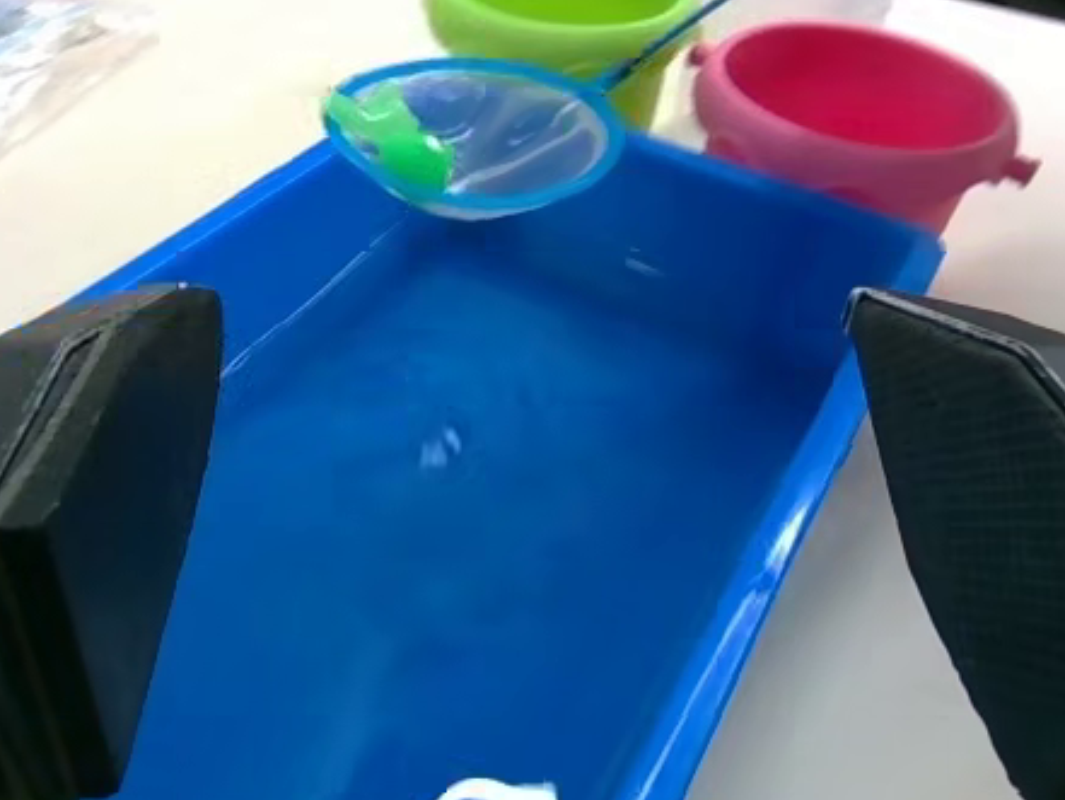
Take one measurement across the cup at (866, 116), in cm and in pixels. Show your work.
True size ≈ 12.1 cm
Opposite edges: (695, 58), (1031, 172)
Apparent size = √((1031 - 695)² + (172 - 58)²) = 355 px
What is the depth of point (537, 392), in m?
0.315
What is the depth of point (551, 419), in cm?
30.7
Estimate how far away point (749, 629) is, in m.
0.189
